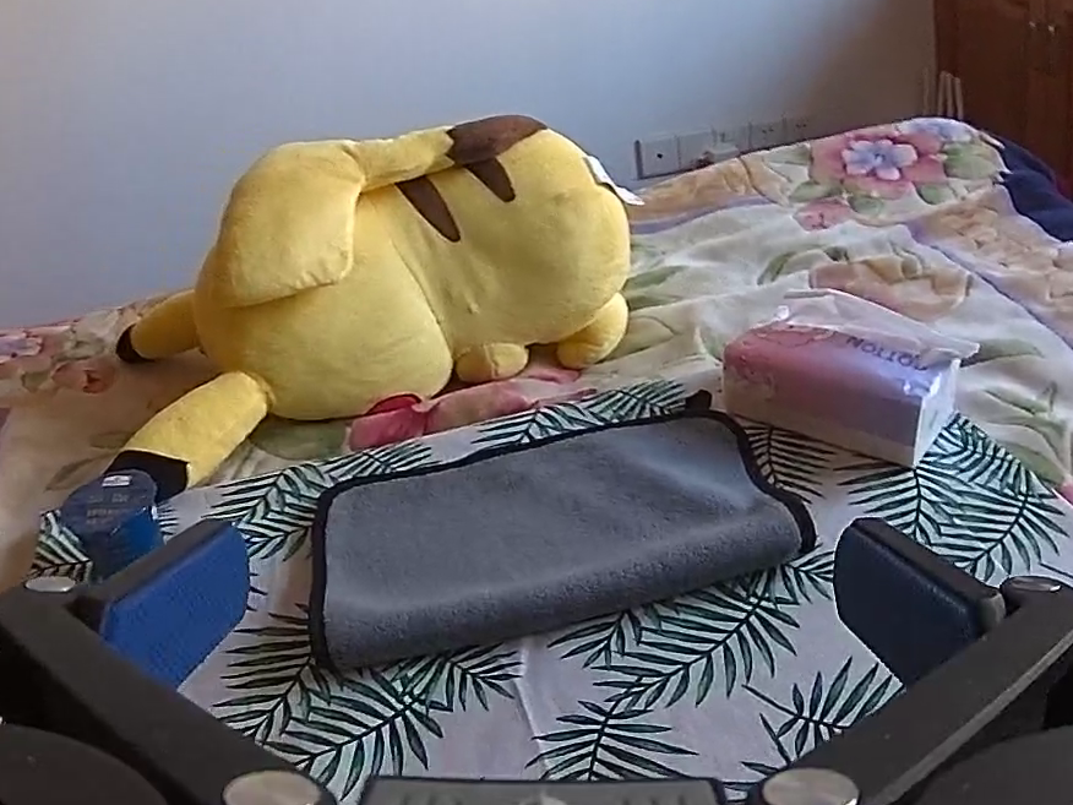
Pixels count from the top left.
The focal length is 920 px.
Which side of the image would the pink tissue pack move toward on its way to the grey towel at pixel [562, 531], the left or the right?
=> left
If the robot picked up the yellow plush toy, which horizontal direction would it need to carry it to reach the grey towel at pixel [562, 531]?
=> right
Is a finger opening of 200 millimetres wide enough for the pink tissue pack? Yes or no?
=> Yes
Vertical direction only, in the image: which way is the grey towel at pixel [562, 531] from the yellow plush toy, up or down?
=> down
